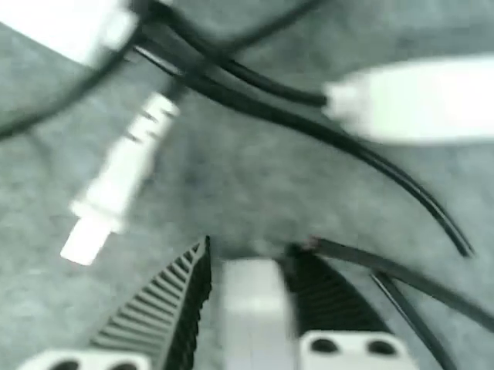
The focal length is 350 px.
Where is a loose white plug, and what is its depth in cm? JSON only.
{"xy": [116, 177], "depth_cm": 9.4}
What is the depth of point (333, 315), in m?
0.082
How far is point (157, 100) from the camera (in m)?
0.096
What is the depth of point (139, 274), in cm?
11.2
